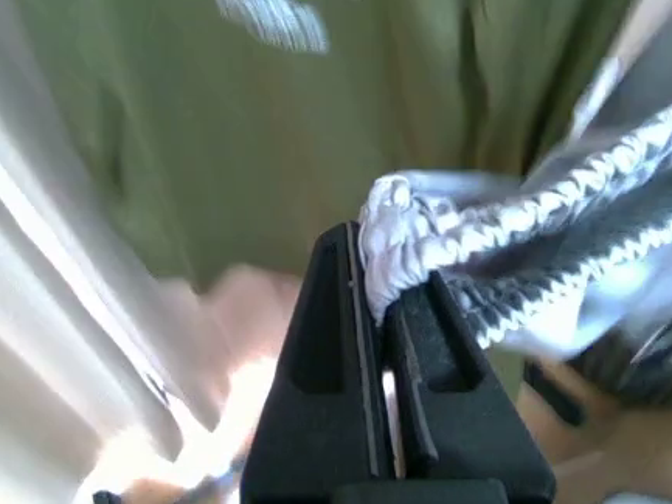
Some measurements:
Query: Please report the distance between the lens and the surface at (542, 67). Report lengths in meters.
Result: 0.298 meters
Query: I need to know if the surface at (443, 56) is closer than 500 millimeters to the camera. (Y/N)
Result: Y
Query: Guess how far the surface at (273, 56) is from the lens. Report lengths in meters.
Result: 0.373 meters
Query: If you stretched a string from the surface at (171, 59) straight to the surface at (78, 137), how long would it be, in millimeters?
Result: 154 millimeters
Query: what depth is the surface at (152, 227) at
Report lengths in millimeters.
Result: 569 millimeters
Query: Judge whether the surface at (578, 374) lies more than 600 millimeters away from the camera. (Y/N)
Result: Y
